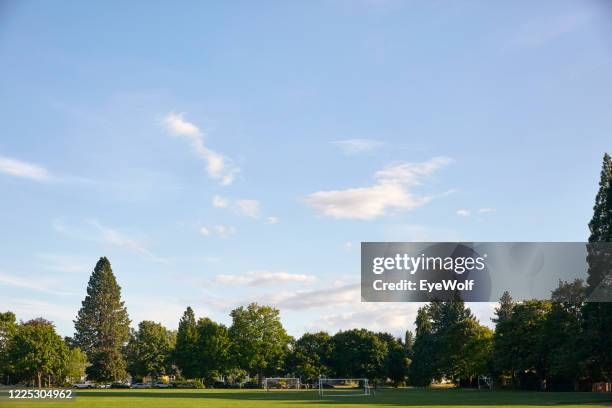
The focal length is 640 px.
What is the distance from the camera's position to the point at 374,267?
184 feet

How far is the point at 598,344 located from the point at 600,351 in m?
0.91

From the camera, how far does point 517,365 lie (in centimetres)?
7194

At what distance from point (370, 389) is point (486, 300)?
67.6 feet

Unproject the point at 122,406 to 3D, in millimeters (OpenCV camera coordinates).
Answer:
(-10781, 11897, 37375)

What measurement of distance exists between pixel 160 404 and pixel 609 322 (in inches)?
1461

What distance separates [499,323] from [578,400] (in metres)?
33.8

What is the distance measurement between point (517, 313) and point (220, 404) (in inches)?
1765

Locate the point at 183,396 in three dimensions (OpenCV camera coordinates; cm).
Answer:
(-1111, 1746, 5769)

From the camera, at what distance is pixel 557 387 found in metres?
71.6

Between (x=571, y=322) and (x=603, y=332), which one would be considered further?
(x=571, y=322)

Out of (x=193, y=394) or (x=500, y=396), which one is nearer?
(x=500, y=396)

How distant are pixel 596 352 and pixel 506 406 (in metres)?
22.6

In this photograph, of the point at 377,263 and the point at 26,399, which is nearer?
the point at 26,399

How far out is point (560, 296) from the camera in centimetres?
6719

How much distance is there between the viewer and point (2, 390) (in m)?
65.6

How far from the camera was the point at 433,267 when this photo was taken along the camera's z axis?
64.4 m

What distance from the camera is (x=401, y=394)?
209ft

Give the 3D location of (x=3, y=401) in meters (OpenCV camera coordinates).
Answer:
(-18.86, 12.31, 39.66)

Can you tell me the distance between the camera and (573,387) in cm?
6988

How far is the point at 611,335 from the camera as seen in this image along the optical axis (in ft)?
176

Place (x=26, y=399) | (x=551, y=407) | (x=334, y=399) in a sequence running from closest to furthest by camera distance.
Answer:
1. (x=551, y=407)
2. (x=26, y=399)
3. (x=334, y=399)

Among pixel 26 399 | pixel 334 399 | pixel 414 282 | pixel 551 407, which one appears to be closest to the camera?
pixel 551 407
